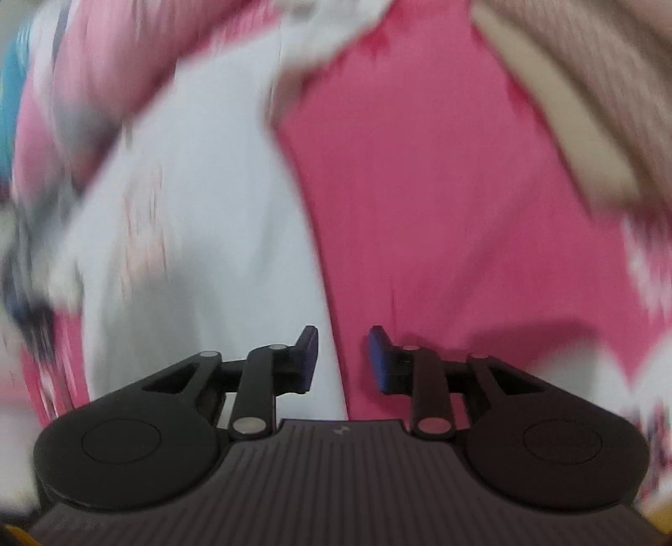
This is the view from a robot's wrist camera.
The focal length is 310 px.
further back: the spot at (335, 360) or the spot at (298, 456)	the spot at (335, 360)
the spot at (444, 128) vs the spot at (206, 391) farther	the spot at (444, 128)
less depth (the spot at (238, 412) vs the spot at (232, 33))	the spot at (238, 412)
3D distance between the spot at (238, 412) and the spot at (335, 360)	18.1 centimetres
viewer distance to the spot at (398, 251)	22.7 centimetres
